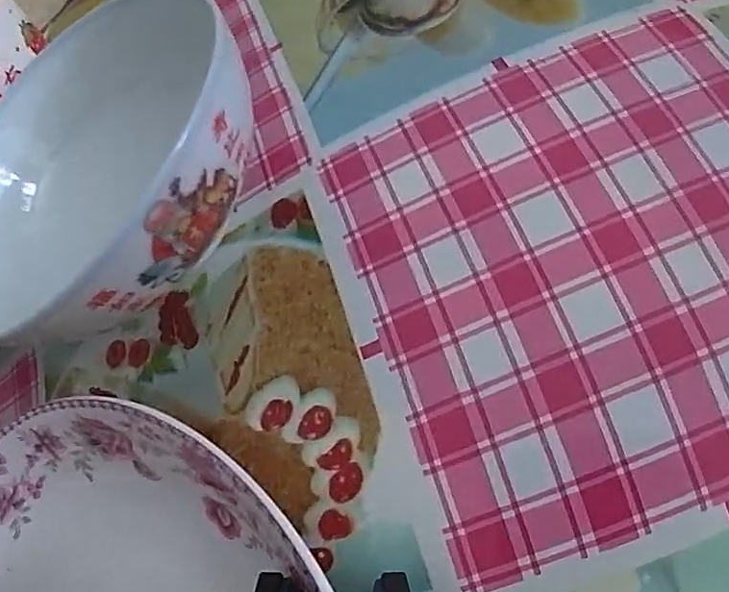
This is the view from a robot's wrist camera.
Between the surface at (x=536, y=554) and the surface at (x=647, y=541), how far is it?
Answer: roughly 24 mm
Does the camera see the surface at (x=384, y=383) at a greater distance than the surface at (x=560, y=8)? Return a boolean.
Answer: false
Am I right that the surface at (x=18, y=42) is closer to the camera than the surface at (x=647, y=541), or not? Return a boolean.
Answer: false
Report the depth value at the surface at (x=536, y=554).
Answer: roughly 110 mm
